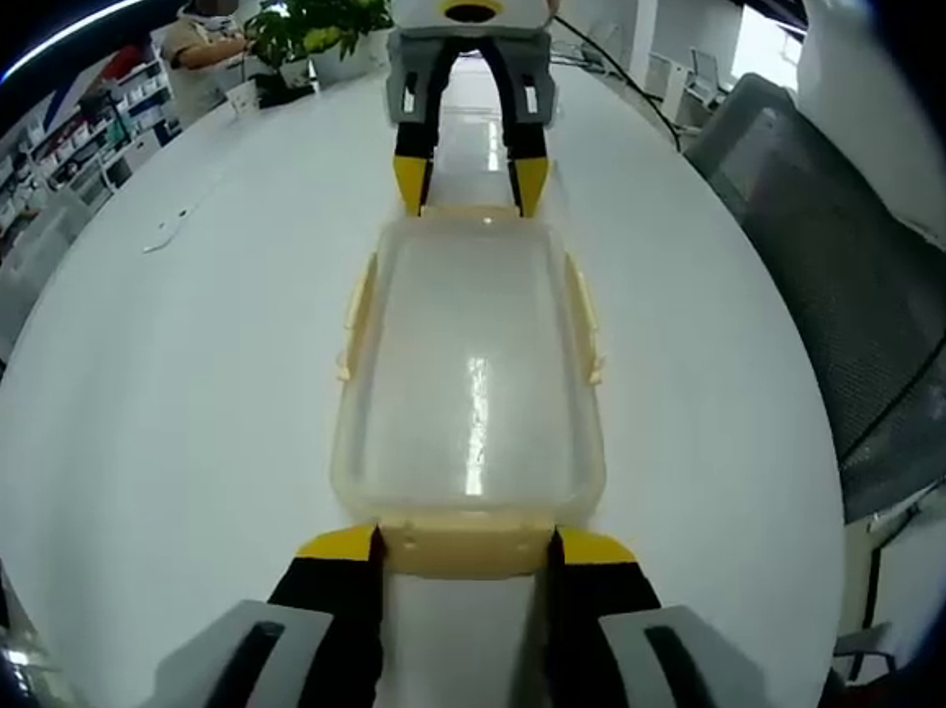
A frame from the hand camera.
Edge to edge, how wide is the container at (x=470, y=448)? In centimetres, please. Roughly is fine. That'd be about 11 cm.
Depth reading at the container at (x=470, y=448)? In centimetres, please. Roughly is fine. It's roughly 13 cm from the lens.
